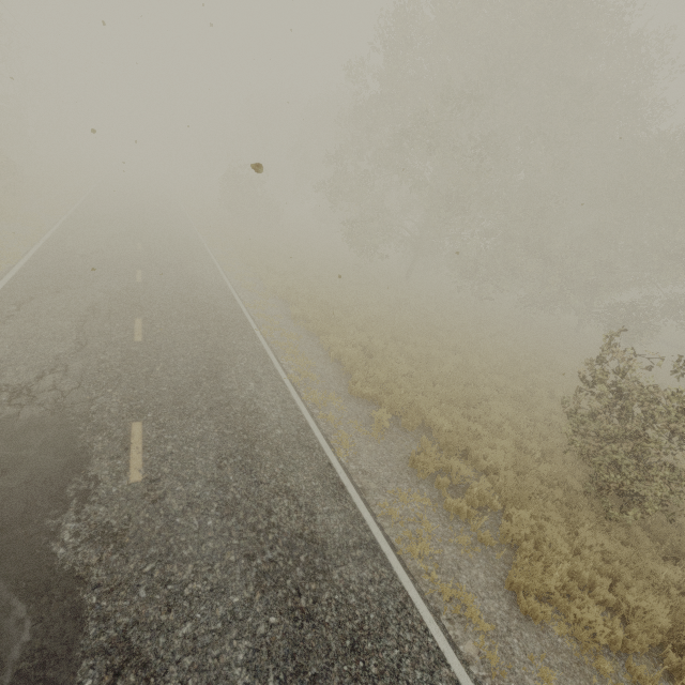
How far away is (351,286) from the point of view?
21219 millimetres

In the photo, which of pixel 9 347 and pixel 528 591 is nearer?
pixel 528 591

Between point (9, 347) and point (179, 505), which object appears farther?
point (9, 347)

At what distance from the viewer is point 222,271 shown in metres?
17.6

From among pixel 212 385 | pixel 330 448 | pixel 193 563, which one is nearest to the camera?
pixel 193 563

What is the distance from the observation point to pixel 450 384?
12.3 metres

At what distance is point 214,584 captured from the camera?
450 centimetres

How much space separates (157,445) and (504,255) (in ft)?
76.3

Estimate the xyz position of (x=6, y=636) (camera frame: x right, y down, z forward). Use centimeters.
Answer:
(-351, 307, 358)

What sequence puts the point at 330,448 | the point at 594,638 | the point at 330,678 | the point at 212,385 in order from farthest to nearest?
the point at 212,385 → the point at 330,448 → the point at 594,638 → the point at 330,678

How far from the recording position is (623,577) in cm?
654

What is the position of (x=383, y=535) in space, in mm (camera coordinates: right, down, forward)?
(720, 3378, 5988)

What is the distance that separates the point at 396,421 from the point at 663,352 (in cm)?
3015

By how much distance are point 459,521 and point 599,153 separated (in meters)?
24.4

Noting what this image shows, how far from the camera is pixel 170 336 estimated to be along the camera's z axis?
32.9ft

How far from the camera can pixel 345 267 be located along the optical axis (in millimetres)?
26938

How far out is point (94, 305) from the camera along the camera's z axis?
10586mm

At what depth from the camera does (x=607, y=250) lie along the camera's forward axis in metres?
22.9

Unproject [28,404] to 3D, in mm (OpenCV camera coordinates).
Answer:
(-5926, 1161, 6461)

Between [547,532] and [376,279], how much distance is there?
1951cm

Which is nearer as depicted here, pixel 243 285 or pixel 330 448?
pixel 330 448

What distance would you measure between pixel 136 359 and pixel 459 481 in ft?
27.3

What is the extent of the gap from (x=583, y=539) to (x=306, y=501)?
228 inches
